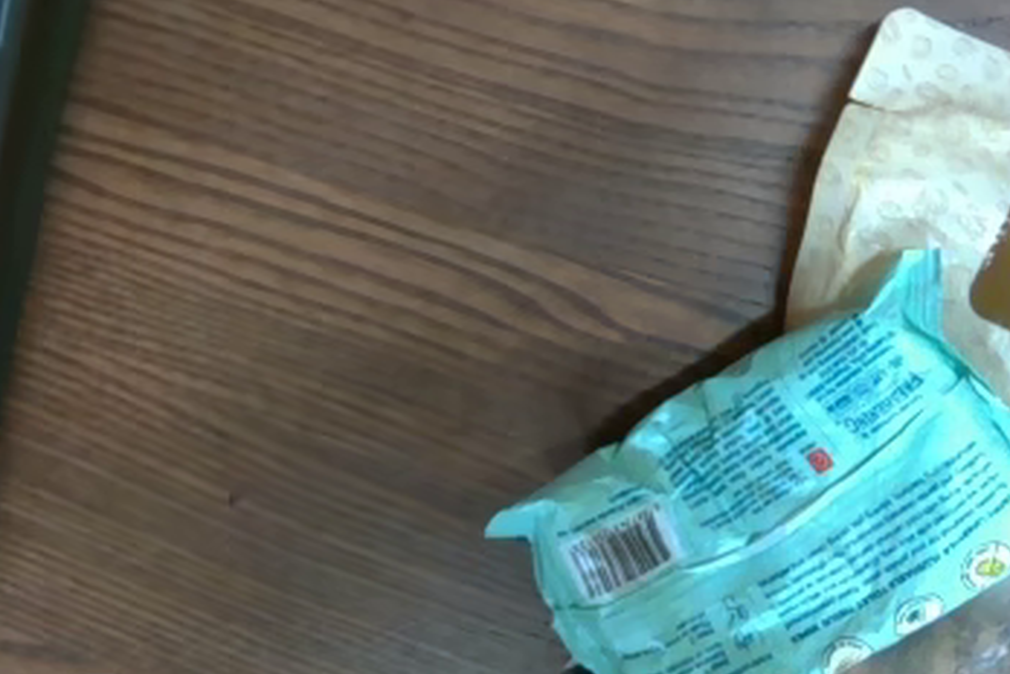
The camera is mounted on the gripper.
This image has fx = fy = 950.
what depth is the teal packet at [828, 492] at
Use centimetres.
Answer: 21.8 cm
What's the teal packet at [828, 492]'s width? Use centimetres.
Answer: 7.4 cm
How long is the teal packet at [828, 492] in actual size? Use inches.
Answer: 4.6 in
